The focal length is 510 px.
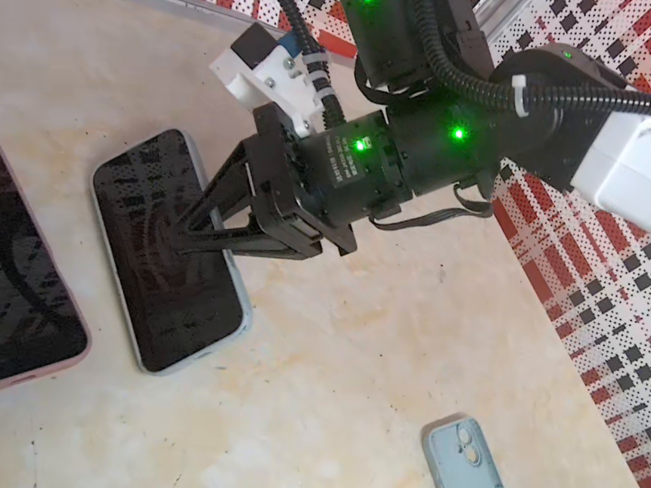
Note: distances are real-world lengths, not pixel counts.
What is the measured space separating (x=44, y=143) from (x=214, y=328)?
16.2 centimetres

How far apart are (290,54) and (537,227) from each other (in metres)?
0.539

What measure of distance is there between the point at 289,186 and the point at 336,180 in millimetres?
29

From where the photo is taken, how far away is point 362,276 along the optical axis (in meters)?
0.521

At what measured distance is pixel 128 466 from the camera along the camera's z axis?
0.331 meters

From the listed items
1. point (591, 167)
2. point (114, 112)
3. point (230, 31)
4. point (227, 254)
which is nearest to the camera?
point (591, 167)

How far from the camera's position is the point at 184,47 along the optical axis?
554 mm

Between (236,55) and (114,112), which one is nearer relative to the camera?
(236,55)

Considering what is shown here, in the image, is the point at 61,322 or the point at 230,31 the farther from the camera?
the point at 230,31

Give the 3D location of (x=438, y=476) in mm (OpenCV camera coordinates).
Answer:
(98, 190, 429)

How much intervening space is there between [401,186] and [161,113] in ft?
0.867

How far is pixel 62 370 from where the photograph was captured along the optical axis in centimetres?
34.4

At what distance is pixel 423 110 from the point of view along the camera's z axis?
0.976 ft

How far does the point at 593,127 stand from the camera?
0.235 meters

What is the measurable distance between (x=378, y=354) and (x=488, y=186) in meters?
0.220

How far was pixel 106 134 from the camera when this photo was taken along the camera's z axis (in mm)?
452

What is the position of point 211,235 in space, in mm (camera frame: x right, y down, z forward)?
(-67, -4, 362)

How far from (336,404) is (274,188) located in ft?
0.637

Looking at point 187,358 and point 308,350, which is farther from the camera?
point 308,350

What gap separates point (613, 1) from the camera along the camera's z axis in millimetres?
656

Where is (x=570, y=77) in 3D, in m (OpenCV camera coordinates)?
(0.121, -0.079, 0.236)

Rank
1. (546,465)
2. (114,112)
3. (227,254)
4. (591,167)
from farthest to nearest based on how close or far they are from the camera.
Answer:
(546,465) > (114,112) > (227,254) > (591,167)

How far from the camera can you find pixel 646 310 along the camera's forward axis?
638 mm
